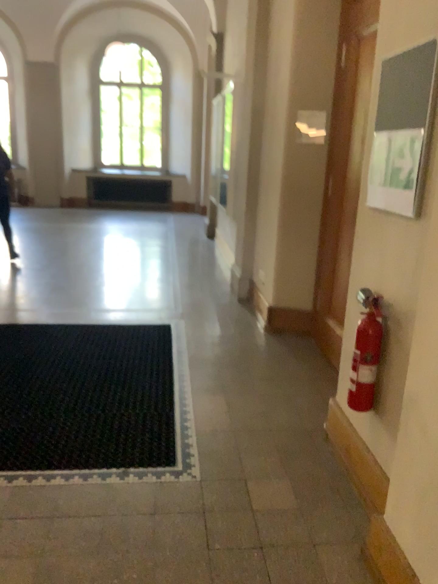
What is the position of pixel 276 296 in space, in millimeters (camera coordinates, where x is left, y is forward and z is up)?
(-476, 4027, -90)

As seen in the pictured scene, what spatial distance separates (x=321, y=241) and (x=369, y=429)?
6.48 ft

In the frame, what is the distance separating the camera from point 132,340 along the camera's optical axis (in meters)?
3.75

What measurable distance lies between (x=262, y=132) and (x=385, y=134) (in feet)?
8.55

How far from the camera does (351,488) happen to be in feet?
7.12

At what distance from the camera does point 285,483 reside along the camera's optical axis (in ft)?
7.15

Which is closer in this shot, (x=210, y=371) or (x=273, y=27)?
(x=210, y=371)

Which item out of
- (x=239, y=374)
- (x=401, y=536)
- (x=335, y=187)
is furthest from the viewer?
(x=335, y=187)

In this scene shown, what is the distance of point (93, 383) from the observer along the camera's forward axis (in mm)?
3031

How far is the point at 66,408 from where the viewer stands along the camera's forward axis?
8.95 ft

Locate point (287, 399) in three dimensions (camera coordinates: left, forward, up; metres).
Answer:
(-0.42, 2.95, -0.68)

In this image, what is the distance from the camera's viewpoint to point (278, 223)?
12.7 ft

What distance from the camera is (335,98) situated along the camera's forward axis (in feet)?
11.7

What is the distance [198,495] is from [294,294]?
2.22 meters

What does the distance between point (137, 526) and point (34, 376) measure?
1.50 metres

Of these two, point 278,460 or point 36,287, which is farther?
point 36,287

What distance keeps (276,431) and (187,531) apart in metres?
0.85

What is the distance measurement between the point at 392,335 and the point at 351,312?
10.7 inches

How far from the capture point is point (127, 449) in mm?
2373

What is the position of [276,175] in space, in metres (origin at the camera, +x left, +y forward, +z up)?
(-0.46, 3.90, 0.88)

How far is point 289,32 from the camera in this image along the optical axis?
3539mm

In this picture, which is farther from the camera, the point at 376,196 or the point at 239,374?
the point at 239,374

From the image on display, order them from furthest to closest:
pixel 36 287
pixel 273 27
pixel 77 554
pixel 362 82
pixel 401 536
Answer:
pixel 36 287 > pixel 273 27 > pixel 362 82 > pixel 77 554 > pixel 401 536
